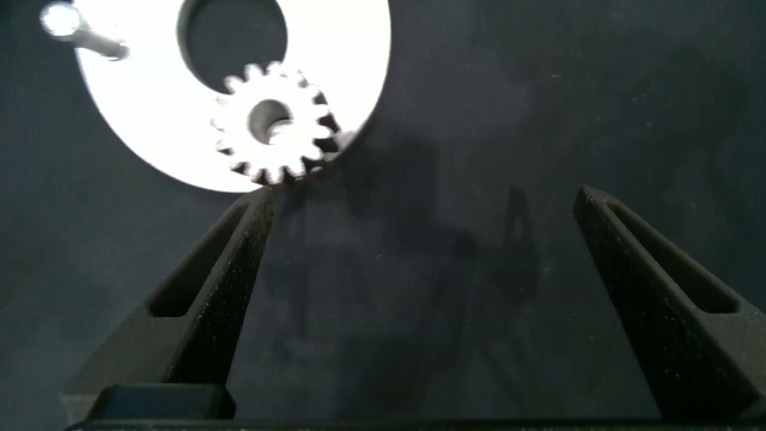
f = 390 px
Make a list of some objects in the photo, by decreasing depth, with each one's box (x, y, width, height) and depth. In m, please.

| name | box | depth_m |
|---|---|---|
| white gear | [211, 62, 122, 122] | 0.160 |
| metal peg | [39, 1, 88, 59] | 0.146 |

